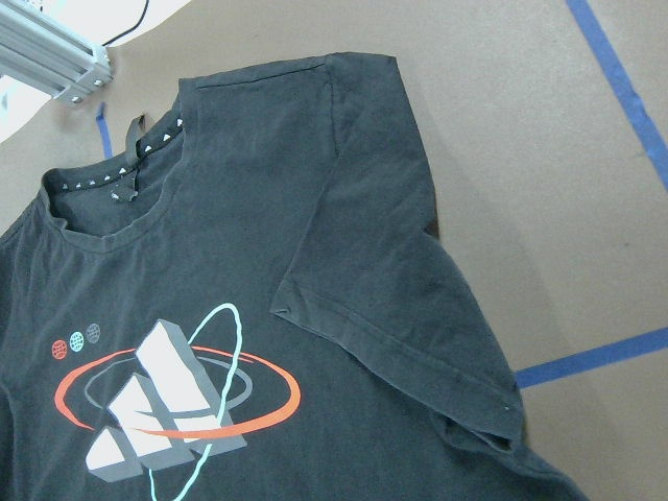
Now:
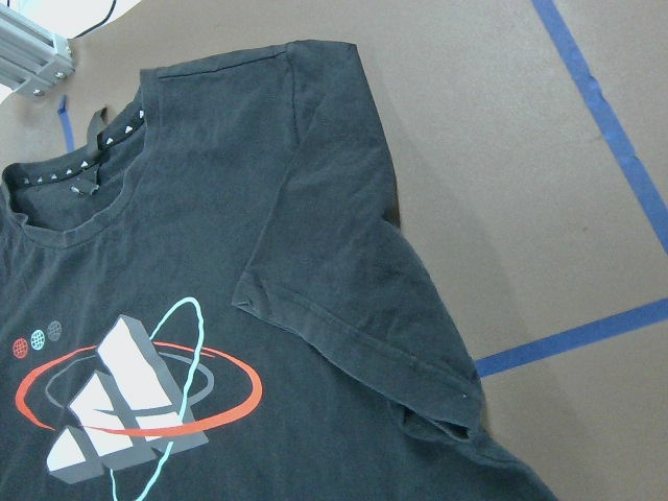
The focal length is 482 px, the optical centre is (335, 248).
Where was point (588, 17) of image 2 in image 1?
[630, 33]
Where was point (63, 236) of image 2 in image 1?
[102, 241]
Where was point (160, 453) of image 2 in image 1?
[198, 455]
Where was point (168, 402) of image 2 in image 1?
[206, 405]
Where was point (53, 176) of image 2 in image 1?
[92, 182]
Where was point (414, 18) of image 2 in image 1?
[454, 32]
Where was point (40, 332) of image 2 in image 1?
[79, 334]
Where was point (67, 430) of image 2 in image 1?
[106, 430]
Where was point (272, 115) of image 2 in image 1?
[311, 126]
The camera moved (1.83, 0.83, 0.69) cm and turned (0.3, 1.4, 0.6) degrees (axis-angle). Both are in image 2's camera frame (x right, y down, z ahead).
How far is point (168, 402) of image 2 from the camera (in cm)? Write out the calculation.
In image 1: (206, 405)
Lens distortion: small
Corrected for the turn = (206, 405) rotated by (-0.3, -1.4, -0.6) degrees = (195, 410)
Shift in x = 195 - 168 = 27 px
Pixels from centre = 195 - 335 = -140 px
Depth = (focal length · move right - pixels from centre · move ahead) / shift = (482 · 1.83 - (-140) · 0.69) / 27 = (882.06 - (-96.6)) / 27 = 978.66 / 27 = 36.2 cm
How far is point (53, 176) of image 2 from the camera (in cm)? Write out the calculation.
In image 1: (92, 182)
Lens distortion: small
Corrected for the turn = (92, 182) rotated by (-0.3, -1.4, -0.6) degrees = (77, 186)
Shift in x = 77 - 53 = 24 px
Pixels from centre = 77 - 335 = -258 px
Depth = (focal length · move right - pixels from centre · move ahead) / shift = (482 · 1.83 - (-258) · 0.69) / 24 = (882.06 - (-178.02)) / 24 = 1060.08 / 24 = 44.2 cm
